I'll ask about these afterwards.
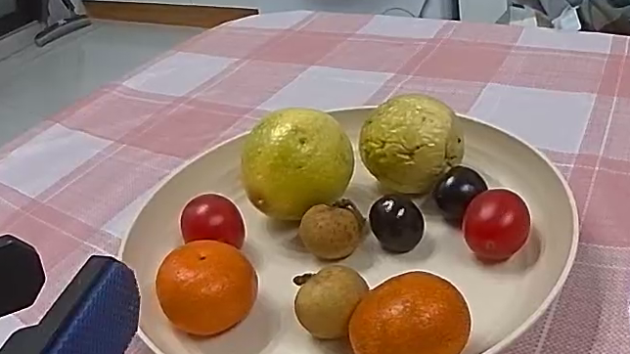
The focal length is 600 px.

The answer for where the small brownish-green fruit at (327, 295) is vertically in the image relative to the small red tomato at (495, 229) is down.
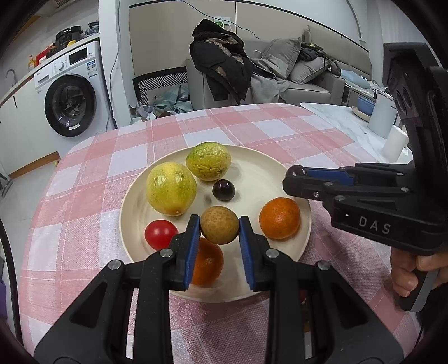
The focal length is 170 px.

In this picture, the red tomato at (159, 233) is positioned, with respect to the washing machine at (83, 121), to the right.
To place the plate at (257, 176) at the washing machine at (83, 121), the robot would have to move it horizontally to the left in the image.
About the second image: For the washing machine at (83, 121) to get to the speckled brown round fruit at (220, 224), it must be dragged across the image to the right.
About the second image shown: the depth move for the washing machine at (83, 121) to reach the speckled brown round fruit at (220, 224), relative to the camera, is closer
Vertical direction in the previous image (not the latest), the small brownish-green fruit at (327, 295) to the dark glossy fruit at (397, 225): up.
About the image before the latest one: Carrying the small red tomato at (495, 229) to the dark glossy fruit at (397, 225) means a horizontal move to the left in the frame.
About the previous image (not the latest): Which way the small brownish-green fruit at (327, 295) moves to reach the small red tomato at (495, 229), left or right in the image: right.
